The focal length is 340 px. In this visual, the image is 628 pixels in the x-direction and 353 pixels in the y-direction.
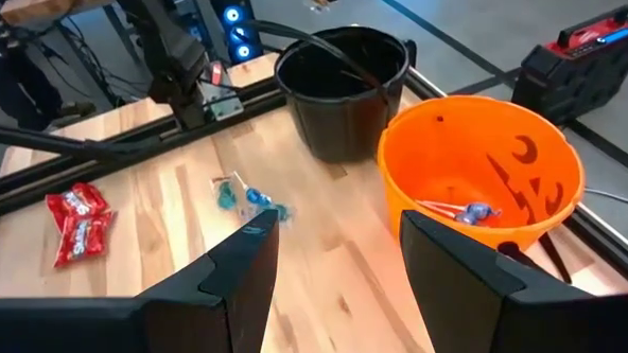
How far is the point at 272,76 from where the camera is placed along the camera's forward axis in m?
0.669

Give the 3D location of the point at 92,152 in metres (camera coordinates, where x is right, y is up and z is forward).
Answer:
(-0.348, 0.038, 0.539)

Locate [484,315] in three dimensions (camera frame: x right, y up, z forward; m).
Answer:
(0.033, -0.027, 0.066)

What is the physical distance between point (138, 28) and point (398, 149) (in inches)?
15.16

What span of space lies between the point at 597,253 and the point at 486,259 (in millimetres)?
418

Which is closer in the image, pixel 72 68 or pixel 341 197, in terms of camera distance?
pixel 341 197

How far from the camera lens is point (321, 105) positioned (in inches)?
16.05

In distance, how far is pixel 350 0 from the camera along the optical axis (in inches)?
107.30

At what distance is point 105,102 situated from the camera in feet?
5.065

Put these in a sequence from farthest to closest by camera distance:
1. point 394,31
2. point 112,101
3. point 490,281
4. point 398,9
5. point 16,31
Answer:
1. point 398,9
2. point 394,31
3. point 112,101
4. point 16,31
5. point 490,281

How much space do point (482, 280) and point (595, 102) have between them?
2.000m

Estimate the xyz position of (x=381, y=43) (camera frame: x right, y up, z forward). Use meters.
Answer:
(0.097, 0.191, 0.491)

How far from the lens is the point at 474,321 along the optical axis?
0.070 m

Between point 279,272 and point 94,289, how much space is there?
0.784 feet

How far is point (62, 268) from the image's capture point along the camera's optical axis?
465 millimetres

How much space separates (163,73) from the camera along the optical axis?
0.501 m

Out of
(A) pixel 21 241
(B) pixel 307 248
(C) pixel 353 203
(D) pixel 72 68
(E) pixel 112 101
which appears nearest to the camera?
(B) pixel 307 248

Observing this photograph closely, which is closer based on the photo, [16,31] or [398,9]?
[16,31]

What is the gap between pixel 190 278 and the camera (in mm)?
64

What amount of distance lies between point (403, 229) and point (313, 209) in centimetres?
36.7

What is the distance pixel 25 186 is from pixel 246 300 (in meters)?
0.678

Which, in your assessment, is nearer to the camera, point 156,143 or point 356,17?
point 156,143

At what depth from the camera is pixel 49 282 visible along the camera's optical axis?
0.455 m
